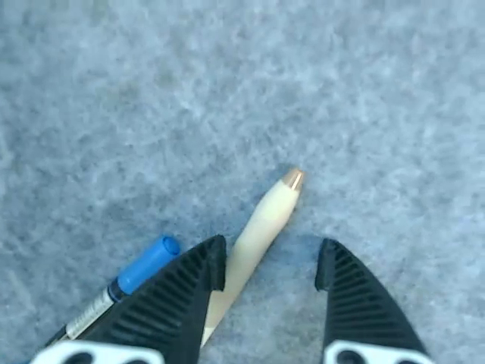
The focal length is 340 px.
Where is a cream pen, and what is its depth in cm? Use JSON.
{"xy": [261, 227], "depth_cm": 11.2}
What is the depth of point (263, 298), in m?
0.131
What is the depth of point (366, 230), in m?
0.118
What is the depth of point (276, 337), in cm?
13.7
